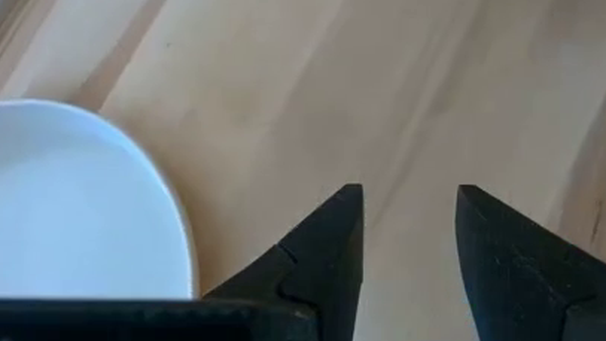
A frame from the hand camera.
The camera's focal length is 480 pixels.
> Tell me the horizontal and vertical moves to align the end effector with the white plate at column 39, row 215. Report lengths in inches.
7.1 in to the left, 2.8 in down
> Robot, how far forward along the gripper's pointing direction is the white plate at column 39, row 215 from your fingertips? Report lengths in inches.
roughly 4.6 in
